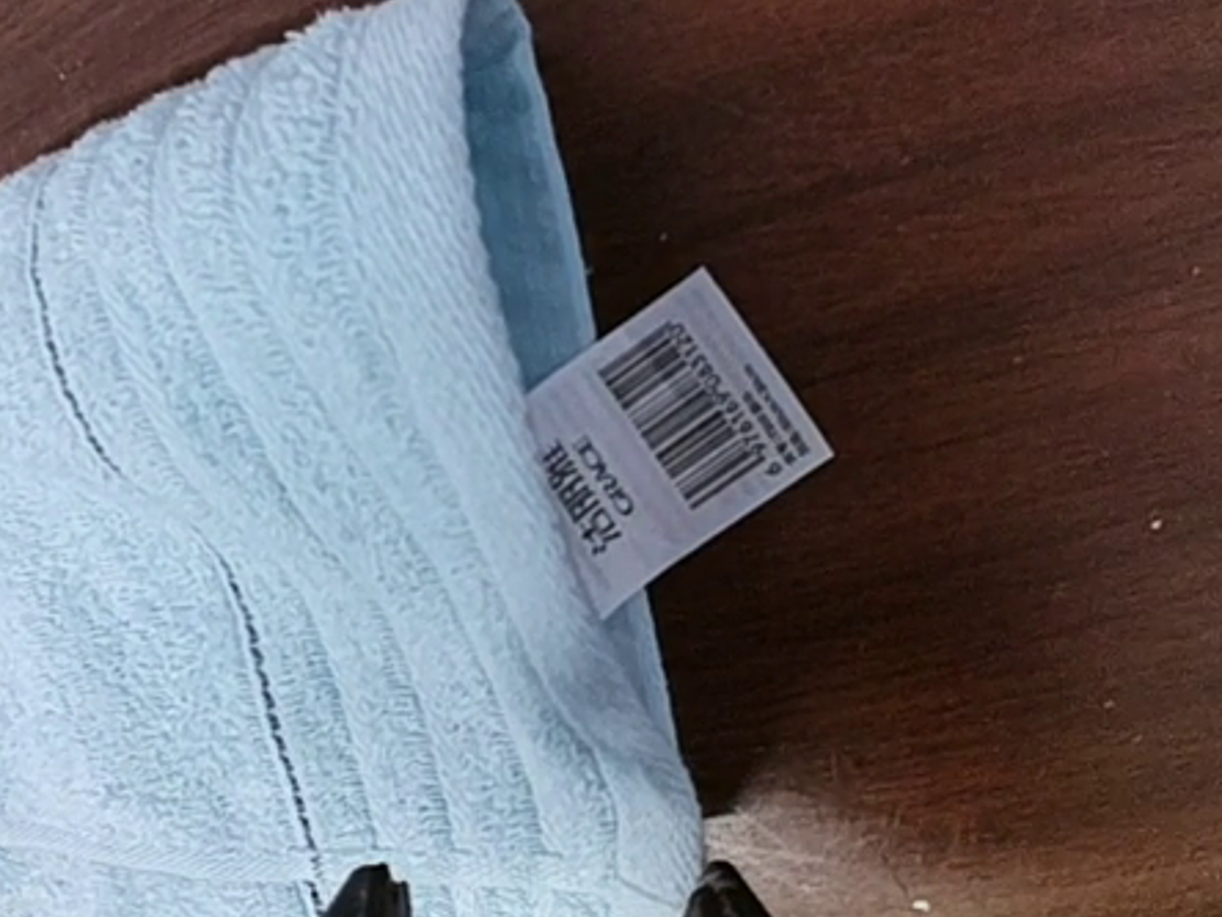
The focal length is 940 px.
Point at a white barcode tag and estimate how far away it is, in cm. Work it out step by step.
Position in the image: (670, 428)
Edge pixels: (590, 350), (718, 533)
Apparent size = sqrt((718 - 590)^2 + (533 - 350)^2) = 223 px
Physical size: about 2.9 cm
Depth = focal length * physical size / apparent size = 940 * 2.9 / 223 = 12.2 cm
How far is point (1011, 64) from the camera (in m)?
0.102
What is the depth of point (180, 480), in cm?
12.1
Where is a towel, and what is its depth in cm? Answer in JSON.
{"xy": [108, 590], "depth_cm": 14.6}
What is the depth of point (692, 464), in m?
0.119
